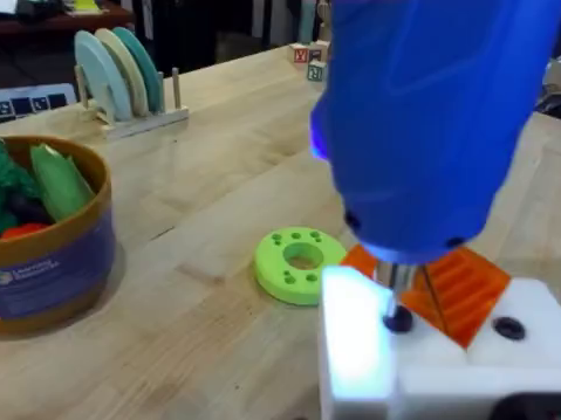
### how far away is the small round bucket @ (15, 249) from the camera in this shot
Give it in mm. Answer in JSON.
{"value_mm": 267}

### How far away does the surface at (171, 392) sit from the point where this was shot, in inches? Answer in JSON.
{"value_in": 11.6}

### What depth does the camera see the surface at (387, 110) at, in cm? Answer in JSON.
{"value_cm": 8.1}

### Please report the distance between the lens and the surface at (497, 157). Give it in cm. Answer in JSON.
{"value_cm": 8.3}

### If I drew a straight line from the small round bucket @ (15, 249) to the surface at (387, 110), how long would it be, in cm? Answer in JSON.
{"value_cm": 26.3}

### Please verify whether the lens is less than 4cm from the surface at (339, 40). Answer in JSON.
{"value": false}

